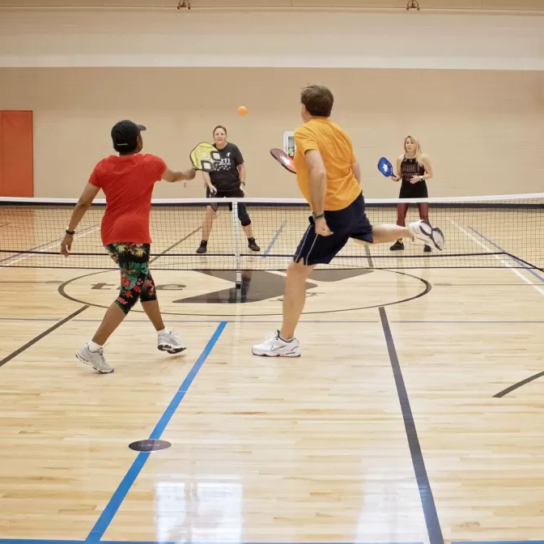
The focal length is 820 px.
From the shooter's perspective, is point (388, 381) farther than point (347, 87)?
No

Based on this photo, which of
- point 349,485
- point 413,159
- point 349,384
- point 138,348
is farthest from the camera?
point 413,159

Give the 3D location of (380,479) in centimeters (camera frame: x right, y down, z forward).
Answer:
(51, 97, 387)

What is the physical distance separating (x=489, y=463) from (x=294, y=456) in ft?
3.18

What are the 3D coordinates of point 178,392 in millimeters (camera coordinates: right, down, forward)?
(-599, 771, 5308)

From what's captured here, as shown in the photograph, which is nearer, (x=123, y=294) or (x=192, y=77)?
(x=123, y=294)

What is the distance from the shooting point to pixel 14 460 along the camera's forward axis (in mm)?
4148

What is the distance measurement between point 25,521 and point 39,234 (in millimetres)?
12188

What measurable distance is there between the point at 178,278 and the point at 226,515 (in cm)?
659

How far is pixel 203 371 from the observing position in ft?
19.1

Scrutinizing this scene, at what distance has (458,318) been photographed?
25.1ft

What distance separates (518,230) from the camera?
16.2 m

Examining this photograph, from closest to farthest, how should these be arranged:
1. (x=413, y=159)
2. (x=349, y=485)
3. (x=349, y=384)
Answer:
1. (x=349, y=485)
2. (x=349, y=384)
3. (x=413, y=159)

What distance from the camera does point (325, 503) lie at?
11.8ft

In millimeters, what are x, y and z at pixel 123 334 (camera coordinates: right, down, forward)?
(-1254, 529, 6991)

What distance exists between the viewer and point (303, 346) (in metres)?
6.58

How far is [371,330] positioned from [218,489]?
3576 mm

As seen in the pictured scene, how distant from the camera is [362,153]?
20701 millimetres

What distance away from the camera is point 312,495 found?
145 inches

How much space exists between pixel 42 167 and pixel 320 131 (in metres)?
17.0

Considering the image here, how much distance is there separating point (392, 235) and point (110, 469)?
2717 mm

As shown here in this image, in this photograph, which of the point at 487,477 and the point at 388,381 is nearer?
the point at 487,477

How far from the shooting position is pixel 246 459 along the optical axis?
4152 millimetres
